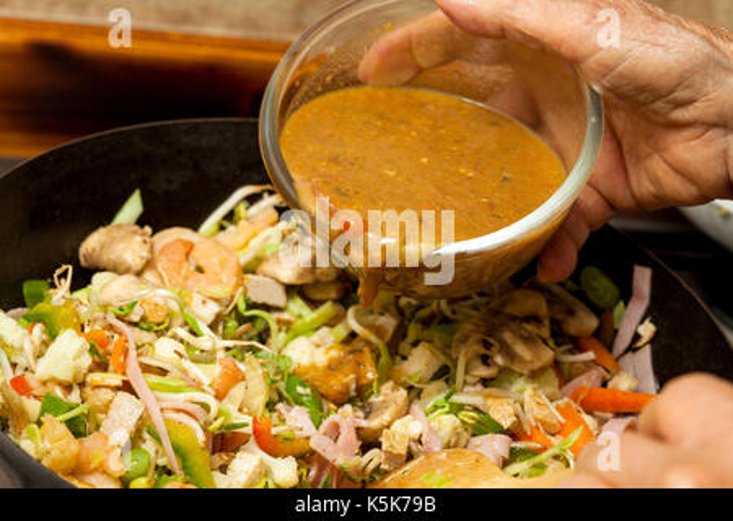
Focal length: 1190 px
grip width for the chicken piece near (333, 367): 23 mm.
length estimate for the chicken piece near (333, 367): 39 mm.
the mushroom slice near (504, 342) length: 41 mm.
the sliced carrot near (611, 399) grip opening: 9 mm.
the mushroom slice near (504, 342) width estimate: 27 mm.
